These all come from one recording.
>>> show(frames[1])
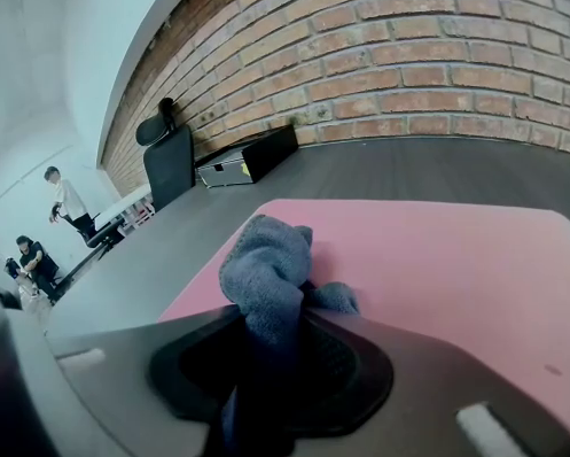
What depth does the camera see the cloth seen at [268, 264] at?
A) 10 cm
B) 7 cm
A
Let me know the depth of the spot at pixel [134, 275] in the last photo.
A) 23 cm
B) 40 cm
A
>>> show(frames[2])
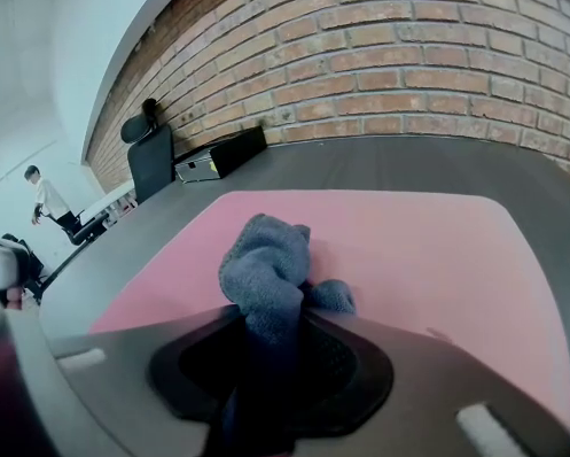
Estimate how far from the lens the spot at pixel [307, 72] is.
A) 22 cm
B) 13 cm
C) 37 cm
C
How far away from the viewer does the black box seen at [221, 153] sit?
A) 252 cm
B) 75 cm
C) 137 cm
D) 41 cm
D
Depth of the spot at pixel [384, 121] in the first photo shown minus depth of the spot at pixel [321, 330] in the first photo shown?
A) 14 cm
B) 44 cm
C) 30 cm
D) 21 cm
C
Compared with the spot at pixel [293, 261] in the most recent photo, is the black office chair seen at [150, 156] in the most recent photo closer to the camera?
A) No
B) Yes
A
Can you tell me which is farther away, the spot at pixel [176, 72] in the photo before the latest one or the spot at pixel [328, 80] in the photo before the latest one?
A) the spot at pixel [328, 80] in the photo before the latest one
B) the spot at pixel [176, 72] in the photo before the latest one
B
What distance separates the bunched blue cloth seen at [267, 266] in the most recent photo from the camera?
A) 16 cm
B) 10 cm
B
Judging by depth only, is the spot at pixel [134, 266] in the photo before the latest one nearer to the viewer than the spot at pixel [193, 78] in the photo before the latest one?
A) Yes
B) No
A
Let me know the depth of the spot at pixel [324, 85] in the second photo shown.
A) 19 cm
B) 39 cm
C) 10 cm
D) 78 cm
B
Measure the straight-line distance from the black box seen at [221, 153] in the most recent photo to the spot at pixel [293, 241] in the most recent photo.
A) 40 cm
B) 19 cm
A
